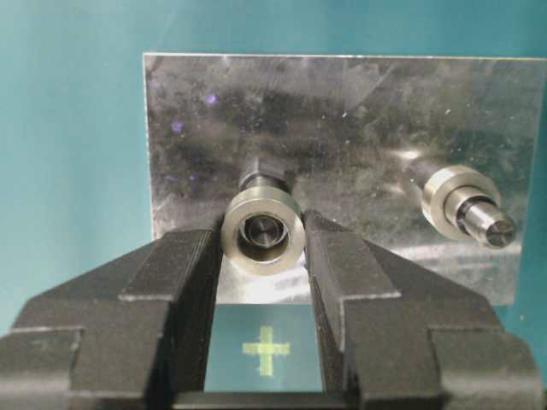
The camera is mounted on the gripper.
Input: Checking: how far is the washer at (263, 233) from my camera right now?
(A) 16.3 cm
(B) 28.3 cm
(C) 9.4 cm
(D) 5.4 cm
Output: A
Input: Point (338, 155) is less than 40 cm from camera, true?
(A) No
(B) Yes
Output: B
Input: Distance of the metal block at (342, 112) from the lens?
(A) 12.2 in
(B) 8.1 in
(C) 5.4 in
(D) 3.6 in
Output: B
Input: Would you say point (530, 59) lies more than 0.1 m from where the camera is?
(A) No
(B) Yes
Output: B
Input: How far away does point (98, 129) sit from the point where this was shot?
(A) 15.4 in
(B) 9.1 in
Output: B
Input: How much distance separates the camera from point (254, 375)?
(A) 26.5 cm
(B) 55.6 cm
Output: A
